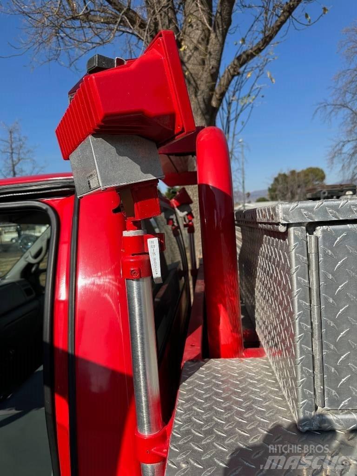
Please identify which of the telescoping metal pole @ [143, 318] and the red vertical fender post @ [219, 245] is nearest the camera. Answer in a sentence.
The telescoping metal pole is the nearer one.
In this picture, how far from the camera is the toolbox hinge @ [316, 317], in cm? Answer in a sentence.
Its depth is about 95.1 centimetres.
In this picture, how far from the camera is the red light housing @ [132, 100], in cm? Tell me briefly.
Around 85.7 centimetres.
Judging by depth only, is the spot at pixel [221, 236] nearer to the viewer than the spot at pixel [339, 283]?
No
